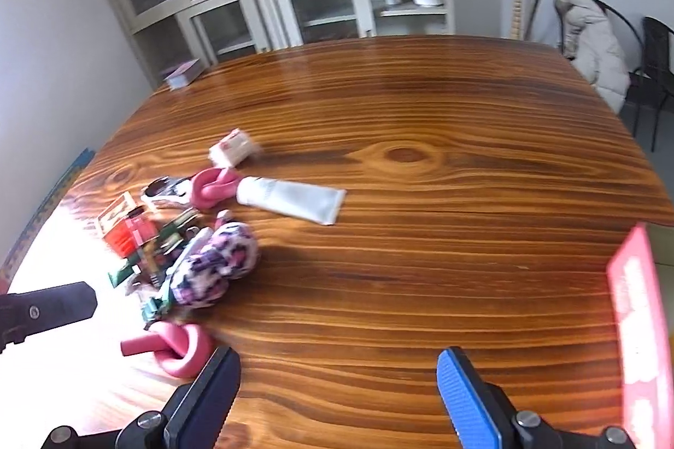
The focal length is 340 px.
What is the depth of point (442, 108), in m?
0.39
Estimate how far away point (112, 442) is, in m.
0.07
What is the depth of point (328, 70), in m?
0.52
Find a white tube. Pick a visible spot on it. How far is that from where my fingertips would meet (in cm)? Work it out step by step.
Where the fingertips would meet: pixel (339, 356), depth ~ 12.9 cm
White tube: pixel (310, 202), depth ~ 31.4 cm
Ahead = object depth - fingertip depth = 31.4 - 12.9 = 18.5 cm
Right of the fingertips ~ -2.7 cm
Down from the fingertips ~ -9.4 cm
Total distance = sqrt(ahead**2 + right**2 + down**2) = sqrt(18.5**2 + (-2.7)**2 + (-9.4)**2) = 20.9 cm
